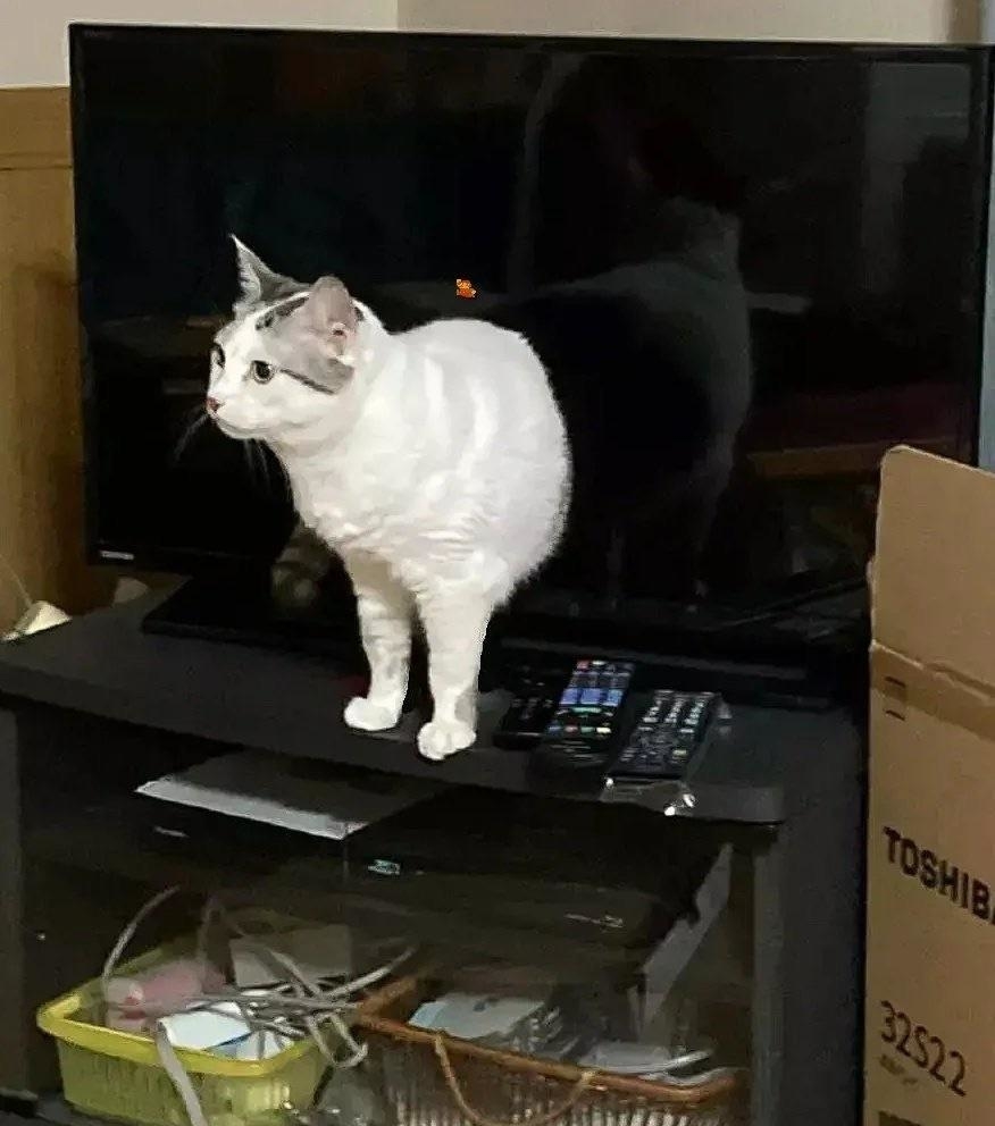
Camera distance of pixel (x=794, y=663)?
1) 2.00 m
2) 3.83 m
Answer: 1
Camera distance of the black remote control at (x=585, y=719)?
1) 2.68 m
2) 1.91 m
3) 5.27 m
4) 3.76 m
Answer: 2
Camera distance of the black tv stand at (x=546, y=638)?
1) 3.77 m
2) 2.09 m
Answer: 2
